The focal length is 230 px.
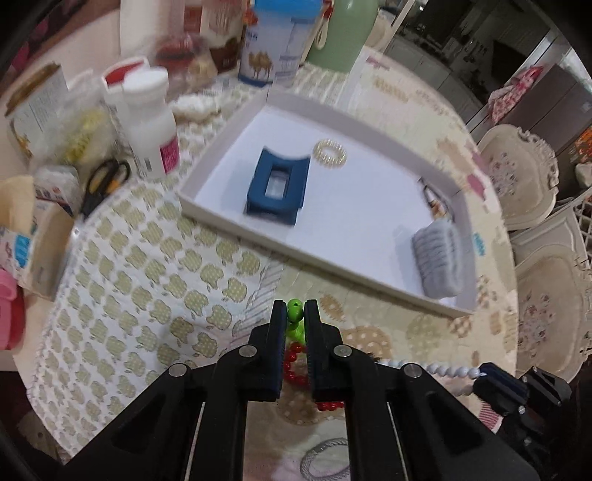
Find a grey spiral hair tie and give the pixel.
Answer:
(326, 461)

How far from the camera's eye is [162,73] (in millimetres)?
115

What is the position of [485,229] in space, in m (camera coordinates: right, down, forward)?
(0.370, -0.037, 0.328)

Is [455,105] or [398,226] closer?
[398,226]

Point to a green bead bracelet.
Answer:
(295, 319)

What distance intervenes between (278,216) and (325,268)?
62 millimetres

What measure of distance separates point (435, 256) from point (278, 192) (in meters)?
0.177

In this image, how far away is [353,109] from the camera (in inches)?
13.06

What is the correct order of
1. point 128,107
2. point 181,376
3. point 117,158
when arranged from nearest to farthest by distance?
point 181,376 < point 128,107 < point 117,158

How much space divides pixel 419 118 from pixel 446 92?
2835 mm

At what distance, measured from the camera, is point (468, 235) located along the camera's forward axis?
257 mm

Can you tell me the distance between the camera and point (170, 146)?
17.3cm

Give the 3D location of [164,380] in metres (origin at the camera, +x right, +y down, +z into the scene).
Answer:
(-0.046, 0.046, 0.059)

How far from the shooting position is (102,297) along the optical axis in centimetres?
14.1

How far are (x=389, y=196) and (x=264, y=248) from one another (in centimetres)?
17.1

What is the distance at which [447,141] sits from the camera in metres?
0.414

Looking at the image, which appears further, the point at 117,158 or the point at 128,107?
the point at 117,158

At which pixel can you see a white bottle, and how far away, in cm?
[152, 126], 14.2 cm

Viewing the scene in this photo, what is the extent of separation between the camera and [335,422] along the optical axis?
157mm

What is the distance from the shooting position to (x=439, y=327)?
0.219 meters
